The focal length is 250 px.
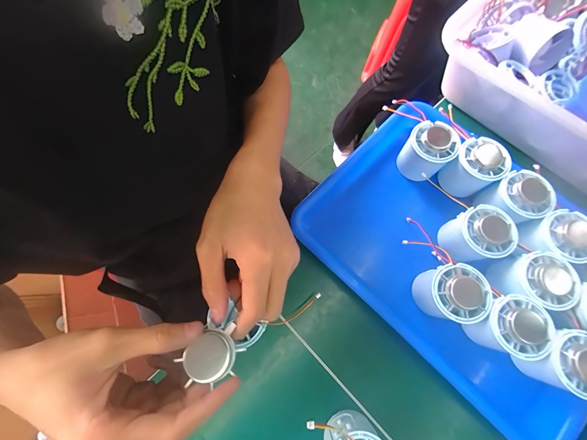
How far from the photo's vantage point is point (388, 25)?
107.0 cm

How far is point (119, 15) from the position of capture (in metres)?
0.142

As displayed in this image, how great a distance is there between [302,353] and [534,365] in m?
0.235

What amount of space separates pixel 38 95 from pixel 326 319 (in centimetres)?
35.7

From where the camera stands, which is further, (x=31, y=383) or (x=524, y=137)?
(x=524, y=137)

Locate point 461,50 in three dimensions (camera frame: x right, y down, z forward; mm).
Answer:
(196, -197, 297)

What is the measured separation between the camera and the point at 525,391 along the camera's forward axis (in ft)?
0.835

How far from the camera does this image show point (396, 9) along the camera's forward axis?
3.285 feet

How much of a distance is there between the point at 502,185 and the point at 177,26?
33.6cm

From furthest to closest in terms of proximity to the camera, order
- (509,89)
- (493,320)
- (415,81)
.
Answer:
(415,81) > (509,89) > (493,320)

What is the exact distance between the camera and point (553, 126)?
0.272 metres

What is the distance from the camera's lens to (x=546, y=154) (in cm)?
31.6

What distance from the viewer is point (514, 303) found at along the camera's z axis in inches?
9.49

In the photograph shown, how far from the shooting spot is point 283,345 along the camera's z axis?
0.925 ft

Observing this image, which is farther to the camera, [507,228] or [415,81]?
[415,81]

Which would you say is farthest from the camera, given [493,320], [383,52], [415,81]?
[383,52]

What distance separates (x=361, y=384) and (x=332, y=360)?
39mm

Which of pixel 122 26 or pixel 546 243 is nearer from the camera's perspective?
pixel 122 26

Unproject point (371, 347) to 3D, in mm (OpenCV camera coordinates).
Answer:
(90, 147, 292)

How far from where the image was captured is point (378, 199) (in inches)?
13.56

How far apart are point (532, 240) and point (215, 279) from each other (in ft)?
1.045

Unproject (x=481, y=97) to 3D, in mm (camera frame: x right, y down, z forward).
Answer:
(235, -153, 319)

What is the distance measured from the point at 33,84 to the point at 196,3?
0.184 meters
